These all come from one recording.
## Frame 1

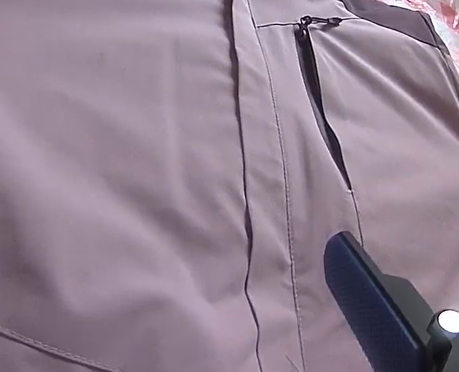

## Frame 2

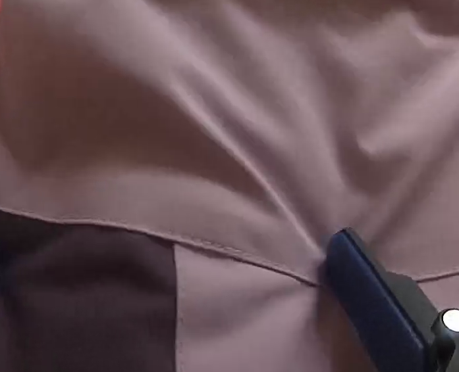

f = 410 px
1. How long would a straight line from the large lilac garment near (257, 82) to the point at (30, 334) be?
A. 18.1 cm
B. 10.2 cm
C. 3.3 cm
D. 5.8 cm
B. 10.2 cm
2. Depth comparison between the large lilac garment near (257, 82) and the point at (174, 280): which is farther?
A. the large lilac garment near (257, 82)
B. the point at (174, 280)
A. the large lilac garment near (257, 82)
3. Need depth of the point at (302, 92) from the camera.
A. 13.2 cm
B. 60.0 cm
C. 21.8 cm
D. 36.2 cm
A. 13.2 cm
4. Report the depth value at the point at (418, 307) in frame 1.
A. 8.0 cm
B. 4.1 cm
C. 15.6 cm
A. 8.0 cm
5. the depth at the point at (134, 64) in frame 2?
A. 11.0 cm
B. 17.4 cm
A. 11.0 cm
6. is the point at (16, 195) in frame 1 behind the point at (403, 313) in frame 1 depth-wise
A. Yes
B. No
A. Yes
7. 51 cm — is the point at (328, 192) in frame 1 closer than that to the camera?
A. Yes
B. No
A. Yes
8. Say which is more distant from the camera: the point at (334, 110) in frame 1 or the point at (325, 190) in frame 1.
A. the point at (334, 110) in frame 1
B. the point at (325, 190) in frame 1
A. the point at (334, 110) in frame 1
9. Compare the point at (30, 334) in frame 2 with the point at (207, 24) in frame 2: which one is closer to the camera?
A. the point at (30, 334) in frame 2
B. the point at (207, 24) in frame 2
A. the point at (30, 334) in frame 2
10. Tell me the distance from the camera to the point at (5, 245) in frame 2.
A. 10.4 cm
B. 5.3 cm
A. 10.4 cm
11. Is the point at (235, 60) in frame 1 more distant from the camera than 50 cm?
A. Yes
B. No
B. No
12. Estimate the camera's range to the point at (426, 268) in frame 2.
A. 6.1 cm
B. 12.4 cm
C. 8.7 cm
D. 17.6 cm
B. 12.4 cm
